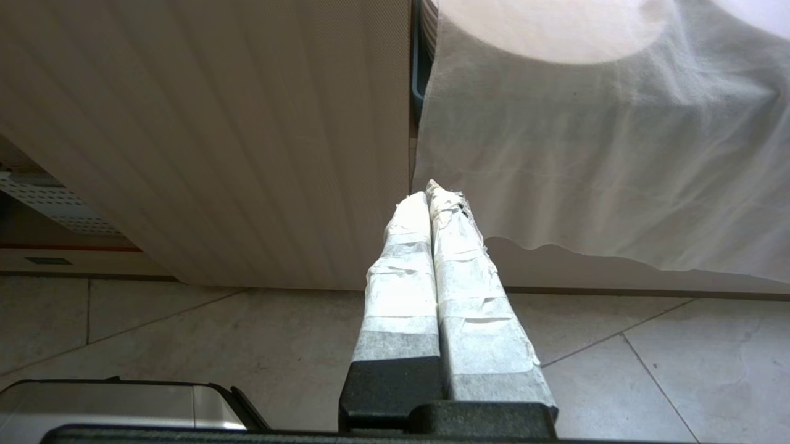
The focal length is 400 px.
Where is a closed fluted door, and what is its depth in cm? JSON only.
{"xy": [216, 135], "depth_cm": 38.2}
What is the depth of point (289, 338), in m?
0.703
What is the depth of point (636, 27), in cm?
36.6
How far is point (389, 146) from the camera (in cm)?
38.5
